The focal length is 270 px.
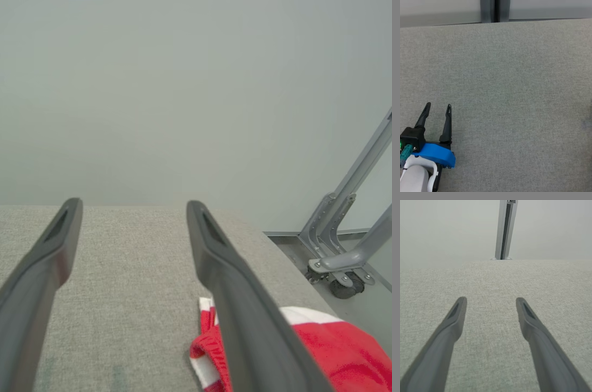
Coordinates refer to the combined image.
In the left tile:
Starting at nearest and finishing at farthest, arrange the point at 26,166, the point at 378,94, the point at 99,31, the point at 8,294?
the point at 8,294
the point at 99,31
the point at 26,166
the point at 378,94

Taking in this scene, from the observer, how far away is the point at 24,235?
0.822 ft

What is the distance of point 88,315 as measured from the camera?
0.653 feet

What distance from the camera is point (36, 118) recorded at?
40.9cm

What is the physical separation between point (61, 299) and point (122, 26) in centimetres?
38.2

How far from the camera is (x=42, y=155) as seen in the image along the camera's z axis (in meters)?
0.445

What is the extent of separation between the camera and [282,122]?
58.4cm

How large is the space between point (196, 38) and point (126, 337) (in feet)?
1.404

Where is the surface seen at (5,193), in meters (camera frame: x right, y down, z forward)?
(-0.373, -0.005, 0.463)

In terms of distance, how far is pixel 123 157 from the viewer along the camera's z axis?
1.644 ft

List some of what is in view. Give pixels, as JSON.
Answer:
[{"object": "garment", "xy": [334, 349]}]

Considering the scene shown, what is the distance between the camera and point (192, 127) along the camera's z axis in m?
0.520

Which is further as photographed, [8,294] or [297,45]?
[297,45]

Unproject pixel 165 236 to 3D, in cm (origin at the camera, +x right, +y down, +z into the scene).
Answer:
(-3.6, 4.7, 31.9)

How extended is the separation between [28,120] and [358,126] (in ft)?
2.240

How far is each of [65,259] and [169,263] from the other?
0.208 meters

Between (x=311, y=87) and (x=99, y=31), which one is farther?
(x=311, y=87)

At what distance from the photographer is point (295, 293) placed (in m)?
0.307
